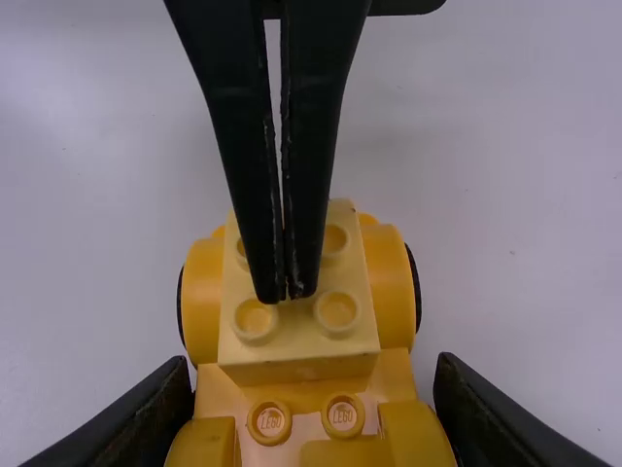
Which one is farther, camera-wise: pixel (x=564, y=215) or pixel (x=273, y=173)?
Pixel (x=564, y=215)
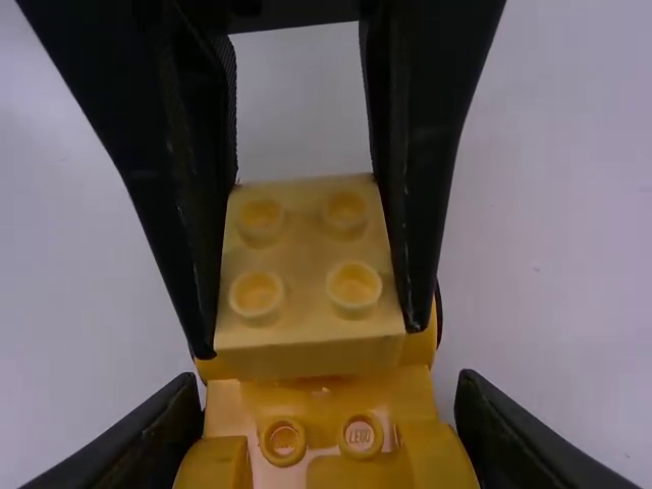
Which one is farther, camera-wise: the pale brick near (x=306, y=275) or pixel (x=493, y=331)?
Pixel (x=493, y=331)
